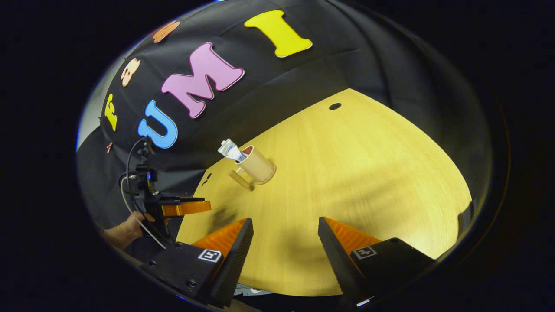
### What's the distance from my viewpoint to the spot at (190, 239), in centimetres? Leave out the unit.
45.5

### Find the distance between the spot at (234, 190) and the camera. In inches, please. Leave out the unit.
19.9

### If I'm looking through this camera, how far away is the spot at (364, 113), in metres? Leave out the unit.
0.357

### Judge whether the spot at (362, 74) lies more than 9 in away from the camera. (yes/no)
yes

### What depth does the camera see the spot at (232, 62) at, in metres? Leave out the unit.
0.429

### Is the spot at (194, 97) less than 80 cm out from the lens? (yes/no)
yes

